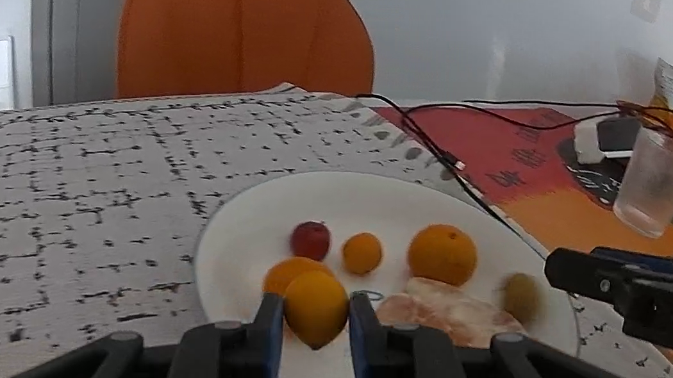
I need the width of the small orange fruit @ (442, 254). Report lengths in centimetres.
Roughly 4.2 centimetres.

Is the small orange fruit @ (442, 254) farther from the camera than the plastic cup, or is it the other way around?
The plastic cup.

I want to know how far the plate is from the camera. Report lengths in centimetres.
Roughly 25.9 centimetres.

